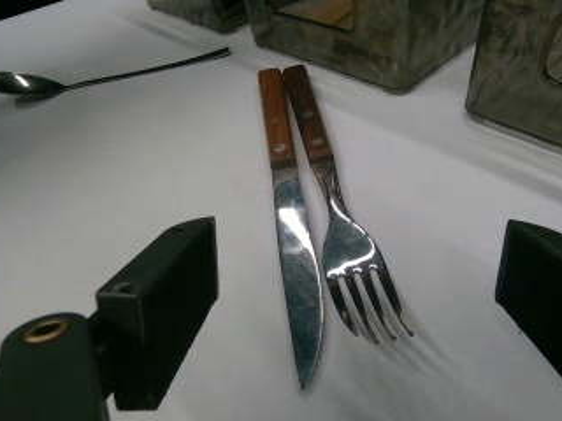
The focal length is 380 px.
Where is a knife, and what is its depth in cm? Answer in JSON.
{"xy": [299, 269], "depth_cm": 15.3}
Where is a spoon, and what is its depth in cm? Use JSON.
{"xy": [7, 83], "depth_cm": 28.5}
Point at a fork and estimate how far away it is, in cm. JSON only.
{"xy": [352, 253], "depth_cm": 15.5}
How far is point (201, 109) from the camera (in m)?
0.25
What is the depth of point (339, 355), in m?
0.13
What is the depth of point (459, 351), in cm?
12.3
